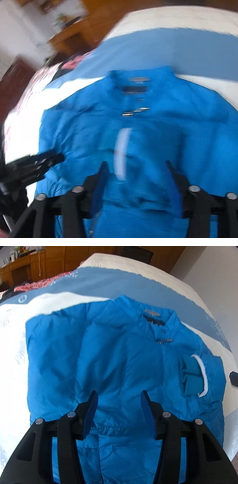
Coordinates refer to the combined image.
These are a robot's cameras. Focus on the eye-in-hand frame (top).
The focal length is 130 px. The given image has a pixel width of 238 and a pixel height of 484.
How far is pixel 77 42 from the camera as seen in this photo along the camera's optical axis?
216.4 cm

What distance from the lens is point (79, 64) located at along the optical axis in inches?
20.87

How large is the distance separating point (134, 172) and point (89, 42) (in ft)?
8.18

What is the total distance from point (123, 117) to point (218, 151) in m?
0.19

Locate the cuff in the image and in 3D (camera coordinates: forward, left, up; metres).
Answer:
(121,153), at (0.220, -0.004, -0.057)

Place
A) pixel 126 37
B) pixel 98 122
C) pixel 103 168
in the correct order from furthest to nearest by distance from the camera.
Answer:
pixel 126 37 > pixel 98 122 > pixel 103 168

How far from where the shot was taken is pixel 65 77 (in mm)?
521

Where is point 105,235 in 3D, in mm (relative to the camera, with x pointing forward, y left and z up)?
(165, 32, -199)

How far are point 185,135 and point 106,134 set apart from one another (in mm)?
147

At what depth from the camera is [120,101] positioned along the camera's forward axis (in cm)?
29.6

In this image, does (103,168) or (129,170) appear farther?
(129,170)

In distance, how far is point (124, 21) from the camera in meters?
0.65

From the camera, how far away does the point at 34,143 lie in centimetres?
42.5

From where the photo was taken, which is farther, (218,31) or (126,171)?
(218,31)

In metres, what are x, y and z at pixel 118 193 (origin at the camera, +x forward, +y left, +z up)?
(0.202, 0.003, -0.126)

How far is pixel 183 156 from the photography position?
19.1cm

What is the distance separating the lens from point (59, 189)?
0.818 feet

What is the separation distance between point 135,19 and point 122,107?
663mm
